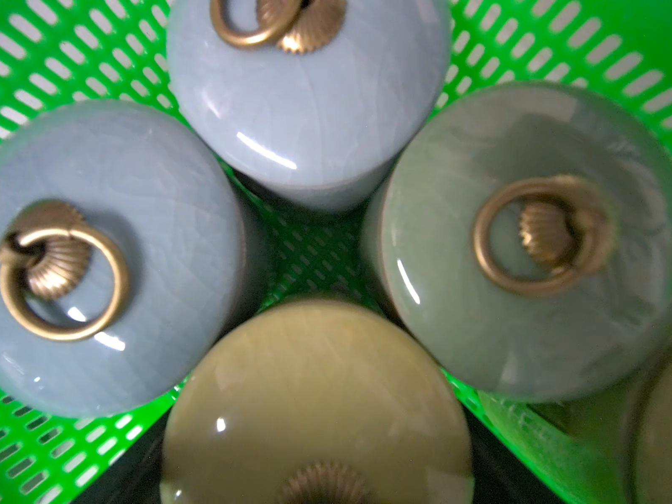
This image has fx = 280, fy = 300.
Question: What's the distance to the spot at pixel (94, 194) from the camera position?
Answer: 6.2 centimetres

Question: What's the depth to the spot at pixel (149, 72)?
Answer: 11.2 centimetres

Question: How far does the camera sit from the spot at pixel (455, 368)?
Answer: 7.3 centimetres

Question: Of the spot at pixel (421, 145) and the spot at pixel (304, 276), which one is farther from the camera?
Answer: The spot at pixel (304, 276)

